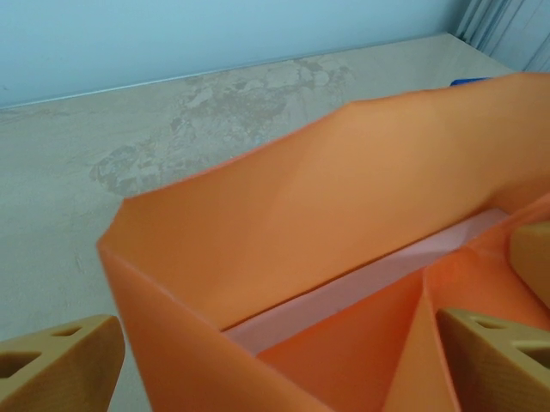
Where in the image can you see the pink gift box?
(360, 287)

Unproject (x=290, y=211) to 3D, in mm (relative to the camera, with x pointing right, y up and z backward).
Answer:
(6, -2, -107)

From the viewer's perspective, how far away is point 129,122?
15.20 inches

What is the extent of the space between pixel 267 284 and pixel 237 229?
0.027 m

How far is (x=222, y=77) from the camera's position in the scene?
0.464 m

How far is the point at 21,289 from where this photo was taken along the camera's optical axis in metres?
0.249

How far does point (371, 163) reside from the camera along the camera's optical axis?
0.109 meters

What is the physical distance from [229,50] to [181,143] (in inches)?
9.74

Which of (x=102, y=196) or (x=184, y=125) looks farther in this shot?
(x=184, y=125)

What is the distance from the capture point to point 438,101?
106mm

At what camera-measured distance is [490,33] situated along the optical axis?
0.646m

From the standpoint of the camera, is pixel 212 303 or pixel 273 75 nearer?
pixel 212 303

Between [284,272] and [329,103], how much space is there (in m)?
0.372

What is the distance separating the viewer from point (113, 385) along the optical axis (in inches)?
3.61

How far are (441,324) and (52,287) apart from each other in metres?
0.269

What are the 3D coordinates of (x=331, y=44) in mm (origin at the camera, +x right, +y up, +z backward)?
(111, 295, -616)

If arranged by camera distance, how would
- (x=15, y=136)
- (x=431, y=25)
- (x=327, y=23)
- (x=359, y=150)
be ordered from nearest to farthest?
(x=359, y=150) → (x=15, y=136) → (x=327, y=23) → (x=431, y=25)

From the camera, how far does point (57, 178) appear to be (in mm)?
322
